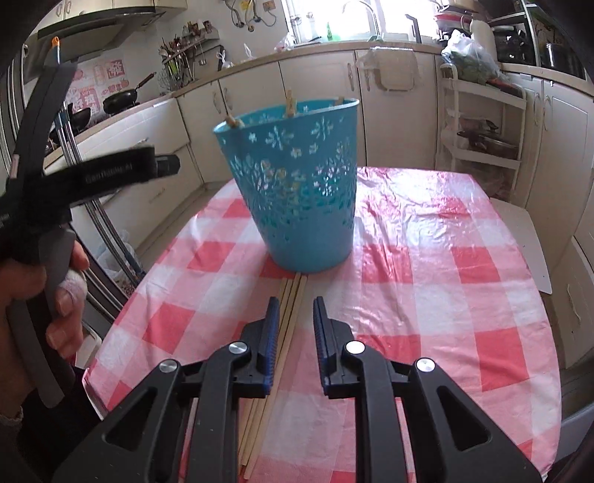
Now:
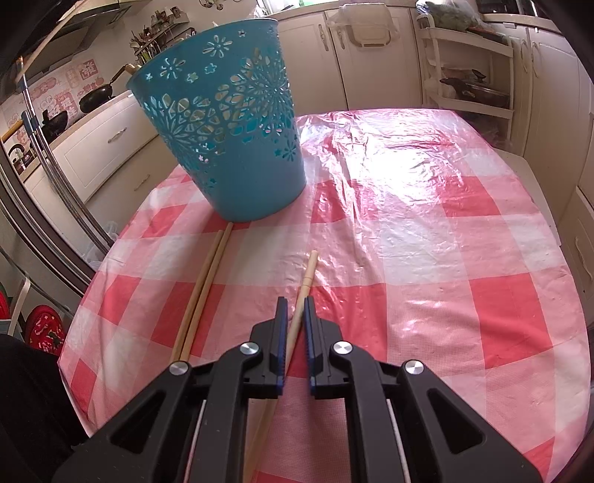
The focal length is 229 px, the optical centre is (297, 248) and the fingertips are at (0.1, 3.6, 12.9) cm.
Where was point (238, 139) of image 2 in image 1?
[320, 210]
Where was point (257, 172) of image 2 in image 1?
[326, 237]
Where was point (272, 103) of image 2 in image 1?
[349, 182]
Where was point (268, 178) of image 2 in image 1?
[332, 243]
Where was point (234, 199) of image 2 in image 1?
[299, 255]
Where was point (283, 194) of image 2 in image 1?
[339, 255]
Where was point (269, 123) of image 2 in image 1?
[344, 199]
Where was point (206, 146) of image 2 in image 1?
[292, 212]
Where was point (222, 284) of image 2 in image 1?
[290, 329]
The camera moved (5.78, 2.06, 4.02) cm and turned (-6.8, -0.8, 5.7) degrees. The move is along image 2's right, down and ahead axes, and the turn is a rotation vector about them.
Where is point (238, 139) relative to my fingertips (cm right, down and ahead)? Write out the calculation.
Match in image 1: (320, 210)
Lens distortion: too large to triangulate
Estimated depth ≈ 14.3 cm
Right of the camera ≈ -4.1 cm
Down from the camera ≈ -7.6 cm
Offset = (right, down, depth) - fingertips = (-4.1, -7.6, 14.3) - (0.1, 3.6, 12.9) = (-4.2, -11.2, 1.4) cm
Between the fingers? no
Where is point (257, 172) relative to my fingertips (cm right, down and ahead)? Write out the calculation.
Match in image 1: (326, 237)
Lens distortion: small
Without the rotation = (326, 237) rotated by (6.8, 0.8, -5.7) degrees = (327, 206)
Shift in x = 327 - 257 = 70 px
Pixels from centre = 327 - 297 = 30 px
Depth = (focal length × move right - pixels from centre × move ahead) / shift = (229 × 5.78 - 30 × 4.02) / 70 = (1323.62 - 120.6) / 70 = 1203.02 / 70 = 17.2 cm
Right of the camera ≈ -3.1 cm
Down from the camera ≈ -6.0 cm
Offset = (right, down, depth) - fingertips = (-3.1, -6.0, 17.2) - (0.1, 3.6, 12.9) = (-3.2, -9.6, 4.3) cm
Between the fingers? no
